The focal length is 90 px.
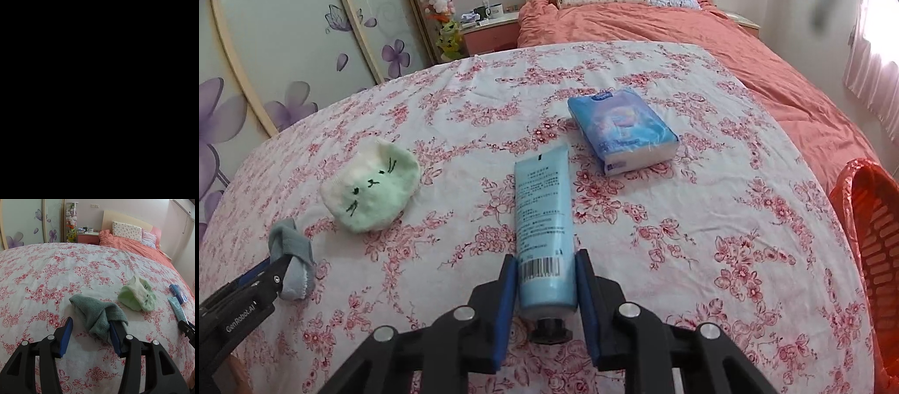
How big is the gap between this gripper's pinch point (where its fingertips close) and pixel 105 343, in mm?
38

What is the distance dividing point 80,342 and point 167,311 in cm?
19.8

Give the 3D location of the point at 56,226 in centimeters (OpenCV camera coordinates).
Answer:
(-78.4, -141.0, 131.5)

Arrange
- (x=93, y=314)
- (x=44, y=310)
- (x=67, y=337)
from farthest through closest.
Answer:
1. (x=44, y=310)
2. (x=93, y=314)
3. (x=67, y=337)

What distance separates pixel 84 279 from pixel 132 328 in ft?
0.431

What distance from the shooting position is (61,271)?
0.644ft

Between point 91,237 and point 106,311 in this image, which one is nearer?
point 106,311

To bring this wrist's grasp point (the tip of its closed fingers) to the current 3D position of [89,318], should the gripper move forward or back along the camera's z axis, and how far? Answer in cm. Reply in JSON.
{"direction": "back", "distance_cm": 2.0}

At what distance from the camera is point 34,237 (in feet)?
2.763

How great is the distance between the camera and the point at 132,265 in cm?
26.9

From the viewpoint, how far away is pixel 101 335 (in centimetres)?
10.3

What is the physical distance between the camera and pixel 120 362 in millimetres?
98

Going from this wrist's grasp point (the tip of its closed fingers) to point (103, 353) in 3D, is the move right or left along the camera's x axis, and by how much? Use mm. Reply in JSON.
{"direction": "right", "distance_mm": 19}

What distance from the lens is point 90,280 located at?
19.1 centimetres

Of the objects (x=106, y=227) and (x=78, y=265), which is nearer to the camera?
(x=78, y=265)

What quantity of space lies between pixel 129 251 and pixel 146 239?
1.102 metres

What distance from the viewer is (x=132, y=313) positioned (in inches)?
6.05

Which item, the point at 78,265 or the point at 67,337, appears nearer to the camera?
the point at 67,337

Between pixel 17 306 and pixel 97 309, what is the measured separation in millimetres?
145

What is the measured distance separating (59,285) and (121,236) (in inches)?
75.33

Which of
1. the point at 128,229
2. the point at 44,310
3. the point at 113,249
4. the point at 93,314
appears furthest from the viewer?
the point at 128,229

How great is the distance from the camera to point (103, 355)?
10.3 cm

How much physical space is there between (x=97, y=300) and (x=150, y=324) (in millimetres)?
109

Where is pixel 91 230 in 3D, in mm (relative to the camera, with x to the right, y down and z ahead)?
(-99, -1423, 1623)

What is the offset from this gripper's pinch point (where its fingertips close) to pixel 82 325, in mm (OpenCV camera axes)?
(-11, 6, -4)

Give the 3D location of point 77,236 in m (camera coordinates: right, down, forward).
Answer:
(-0.391, -1.266, 1.602)

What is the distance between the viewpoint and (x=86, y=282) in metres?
0.184
